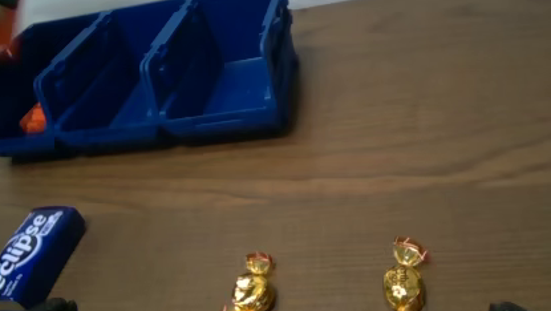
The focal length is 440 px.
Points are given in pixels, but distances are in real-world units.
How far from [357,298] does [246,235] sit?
0.290ft

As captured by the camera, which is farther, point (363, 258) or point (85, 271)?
point (85, 271)

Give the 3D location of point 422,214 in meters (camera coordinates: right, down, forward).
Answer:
(0.093, 0.037, 0.270)

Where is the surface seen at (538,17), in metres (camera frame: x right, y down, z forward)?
(0.259, -0.135, 0.423)

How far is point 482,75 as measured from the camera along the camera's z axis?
0.37 metres

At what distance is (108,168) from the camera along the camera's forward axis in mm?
391

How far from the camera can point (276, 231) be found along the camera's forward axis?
287mm

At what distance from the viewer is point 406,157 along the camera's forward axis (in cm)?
31.4

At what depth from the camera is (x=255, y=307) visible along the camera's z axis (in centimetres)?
23.7

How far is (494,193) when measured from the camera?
0.27 meters

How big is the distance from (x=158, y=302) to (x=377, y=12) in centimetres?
40.7

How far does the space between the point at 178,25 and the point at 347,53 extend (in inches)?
6.81

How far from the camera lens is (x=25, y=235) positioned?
0.994 ft

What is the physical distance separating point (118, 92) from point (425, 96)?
1.010 ft

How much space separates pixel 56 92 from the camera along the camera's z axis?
1.250 feet

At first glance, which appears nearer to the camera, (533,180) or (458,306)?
(458,306)

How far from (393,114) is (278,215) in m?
0.13

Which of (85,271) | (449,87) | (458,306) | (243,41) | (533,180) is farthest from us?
(243,41)

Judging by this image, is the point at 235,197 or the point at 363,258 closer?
the point at 363,258

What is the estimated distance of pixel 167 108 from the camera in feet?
1.18

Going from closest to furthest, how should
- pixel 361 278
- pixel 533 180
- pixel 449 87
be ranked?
pixel 361 278
pixel 533 180
pixel 449 87

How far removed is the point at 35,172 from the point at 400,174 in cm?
33.3

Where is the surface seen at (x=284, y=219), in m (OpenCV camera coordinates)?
(0.007, 0.044, 0.294)
